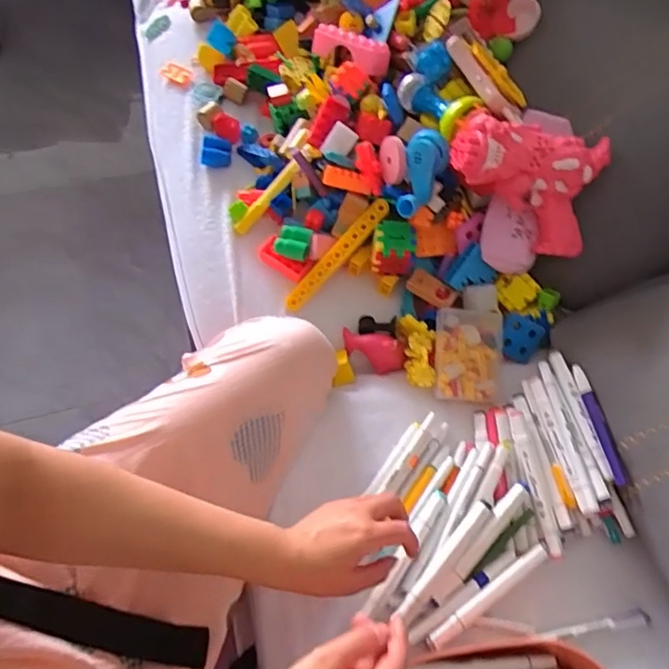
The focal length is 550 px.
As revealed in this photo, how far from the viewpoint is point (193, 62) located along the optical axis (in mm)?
868

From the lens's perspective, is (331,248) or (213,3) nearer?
(331,248)

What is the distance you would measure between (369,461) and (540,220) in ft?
1.11

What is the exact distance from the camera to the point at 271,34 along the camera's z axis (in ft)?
2.75

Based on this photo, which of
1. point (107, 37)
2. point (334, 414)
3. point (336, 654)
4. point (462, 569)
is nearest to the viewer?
point (336, 654)

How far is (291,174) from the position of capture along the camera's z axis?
72.2cm

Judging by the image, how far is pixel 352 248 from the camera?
68.4 centimetres

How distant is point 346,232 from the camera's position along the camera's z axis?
0.69 metres

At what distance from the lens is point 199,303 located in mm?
715

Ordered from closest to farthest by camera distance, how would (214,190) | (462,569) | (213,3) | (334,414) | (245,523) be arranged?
(245,523) < (462,569) < (334,414) < (214,190) < (213,3)

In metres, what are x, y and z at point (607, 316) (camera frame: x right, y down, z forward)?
(0.319, -0.021, 0.632)

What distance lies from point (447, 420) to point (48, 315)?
2.980 ft

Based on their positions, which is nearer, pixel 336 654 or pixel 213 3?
pixel 336 654

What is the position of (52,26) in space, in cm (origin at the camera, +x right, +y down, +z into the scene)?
(-67.2, -73.5, 131.9)

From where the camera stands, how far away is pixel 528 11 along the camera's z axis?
70.1 cm

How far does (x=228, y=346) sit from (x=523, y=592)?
39.5 cm

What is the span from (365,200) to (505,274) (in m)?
0.20

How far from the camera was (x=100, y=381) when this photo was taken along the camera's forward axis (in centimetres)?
110.2

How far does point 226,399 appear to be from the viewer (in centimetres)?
55.8

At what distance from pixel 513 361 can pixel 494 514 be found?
20.5 cm

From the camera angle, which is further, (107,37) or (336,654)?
(107,37)

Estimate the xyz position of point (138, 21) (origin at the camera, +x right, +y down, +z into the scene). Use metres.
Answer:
(-0.355, -0.568, 0.994)

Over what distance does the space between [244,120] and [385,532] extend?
605 millimetres
